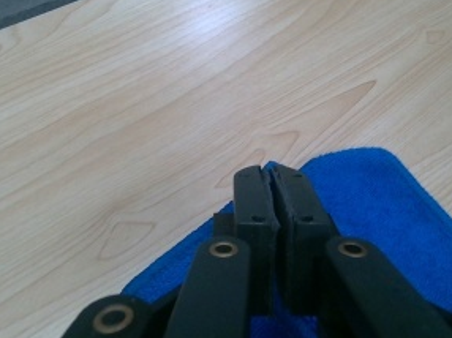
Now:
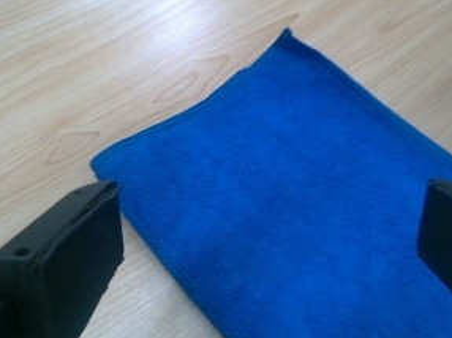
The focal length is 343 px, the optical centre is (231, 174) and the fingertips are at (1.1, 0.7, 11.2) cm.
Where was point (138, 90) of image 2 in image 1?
[198, 171]
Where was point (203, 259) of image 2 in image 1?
out of view
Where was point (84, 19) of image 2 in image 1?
[141, 74]
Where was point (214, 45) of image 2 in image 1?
[282, 115]
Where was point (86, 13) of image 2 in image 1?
[142, 66]
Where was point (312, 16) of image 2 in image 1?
[391, 84]
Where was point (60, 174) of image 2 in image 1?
[113, 275]
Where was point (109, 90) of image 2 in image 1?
[167, 169]
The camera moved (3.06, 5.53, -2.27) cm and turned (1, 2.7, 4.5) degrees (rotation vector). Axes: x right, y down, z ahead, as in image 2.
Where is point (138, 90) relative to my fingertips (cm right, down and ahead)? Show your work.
In image 1: (198, 171)
Lens distortion: small
With the camera's turn undone = (198, 171) rotated by (-1, -2.7, -4.5) degrees = (182, 180)
Shift in y = 180 − 90 = 90 px
Pixels from centre = 180 − 174 = 6 px
Depth = (focal length × move down − pixels from centre × move ahead) / shift = (343 × 5.53 − 6 × (-2.27)) / 90 = (1896.79 − (-13.62)) / 90 = 1910.41 / 90 = 21.2 cm
Right of the camera = (x − centre x) × depth / focal length = (138 − 231) × 21.2 / 343 = -5.7 cm
Down from the camera = (y − centre y) × depth / focal length = (90 − 174) × 21.2 / 343 = -5.2 cm
From the fingertips = (right, down, depth) − fingertips = (-5.7, -5.2, 21.2) − (1.1, 0.7, 11.2) = (-6.8, -5.9, 10.0) cm
Would the fingertips close on that exact spot? no
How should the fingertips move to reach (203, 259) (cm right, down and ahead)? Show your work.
In image 1: out of view, so can't triangulate
Depth ≈ 15.9 cm
Right of the camera = (x − centre x) × depth / focal length = (203 − 231) × 15.9 / 343 = -1.3 cm
Down from the camera = (y − centre y) × depth / focal length = (259 − 174) × 15.9 / 343 = 3.9 cm
From the fingertips = (right, down, depth) − fingertips = (-1.3, 3.9, 15.9) − (1.1, 0.7, 11.2) = (-2.4, 3.2, 4.7) cm
Would the fingertips close on that exact spot? no
